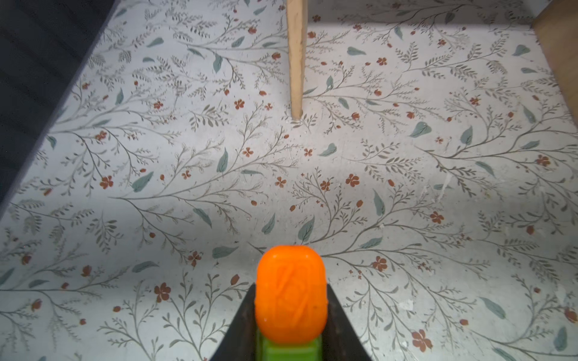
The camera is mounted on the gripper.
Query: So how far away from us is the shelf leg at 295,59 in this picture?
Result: 0.207 metres
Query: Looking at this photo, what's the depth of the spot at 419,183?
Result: 0.256 metres
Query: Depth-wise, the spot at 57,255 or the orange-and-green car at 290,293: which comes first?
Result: the orange-and-green car at 290,293
